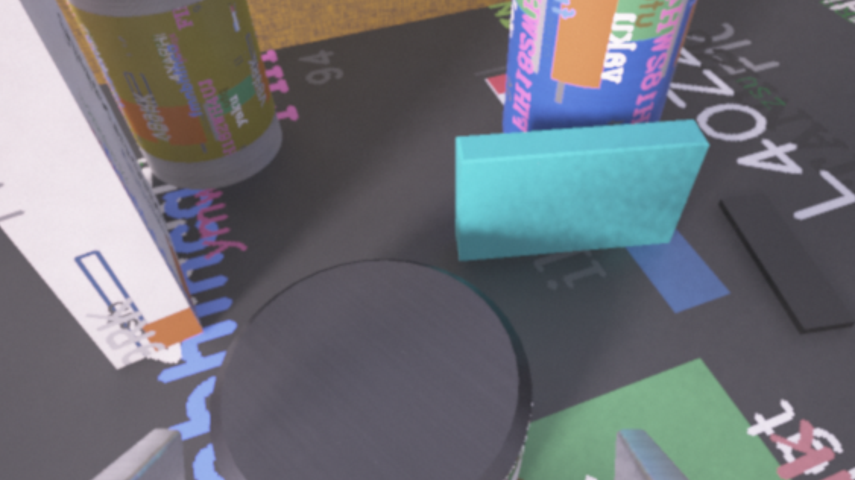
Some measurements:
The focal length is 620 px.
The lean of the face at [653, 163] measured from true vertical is 0 deg.
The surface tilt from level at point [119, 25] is 90 deg.
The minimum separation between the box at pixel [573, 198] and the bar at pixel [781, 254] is 27mm.
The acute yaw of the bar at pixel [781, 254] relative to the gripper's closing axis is 81 deg.
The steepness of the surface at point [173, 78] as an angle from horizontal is 90 deg.
